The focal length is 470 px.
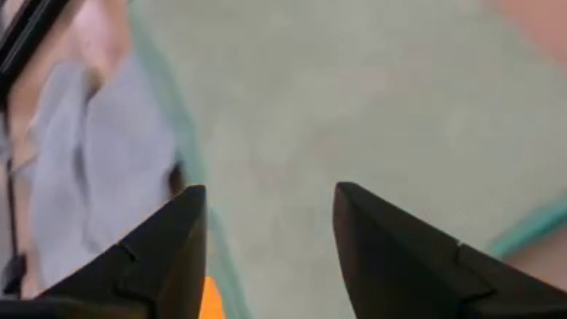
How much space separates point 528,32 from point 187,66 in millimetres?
237

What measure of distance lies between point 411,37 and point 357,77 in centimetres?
3.5

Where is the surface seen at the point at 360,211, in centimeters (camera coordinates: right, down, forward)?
(1.4, 1.0, 9.3)

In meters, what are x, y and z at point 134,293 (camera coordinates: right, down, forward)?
(-0.019, 0.017, 0.059)

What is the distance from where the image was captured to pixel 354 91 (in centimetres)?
26.9

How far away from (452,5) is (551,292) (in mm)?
204

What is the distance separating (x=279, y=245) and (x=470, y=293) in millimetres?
221

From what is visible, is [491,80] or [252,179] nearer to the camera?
[491,80]

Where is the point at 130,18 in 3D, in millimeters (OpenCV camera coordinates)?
(-149, -138, 438)

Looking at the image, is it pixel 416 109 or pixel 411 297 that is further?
pixel 416 109

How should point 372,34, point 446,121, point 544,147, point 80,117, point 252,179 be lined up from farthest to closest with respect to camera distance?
point 80,117, point 252,179, point 372,34, point 446,121, point 544,147

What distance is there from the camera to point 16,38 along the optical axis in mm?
585

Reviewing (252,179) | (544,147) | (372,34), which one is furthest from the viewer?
(252,179)

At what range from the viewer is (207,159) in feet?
1.097

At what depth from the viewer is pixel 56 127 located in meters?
0.416

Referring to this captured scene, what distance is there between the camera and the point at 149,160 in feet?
1.183

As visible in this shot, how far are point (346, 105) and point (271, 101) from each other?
0.056 meters

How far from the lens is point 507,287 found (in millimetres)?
66

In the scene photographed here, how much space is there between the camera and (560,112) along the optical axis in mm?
207

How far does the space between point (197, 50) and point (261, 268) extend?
0.583 feet

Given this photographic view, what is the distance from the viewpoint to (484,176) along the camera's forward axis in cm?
22.1

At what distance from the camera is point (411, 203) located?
23.9 centimetres

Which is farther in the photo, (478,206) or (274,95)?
(274,95)
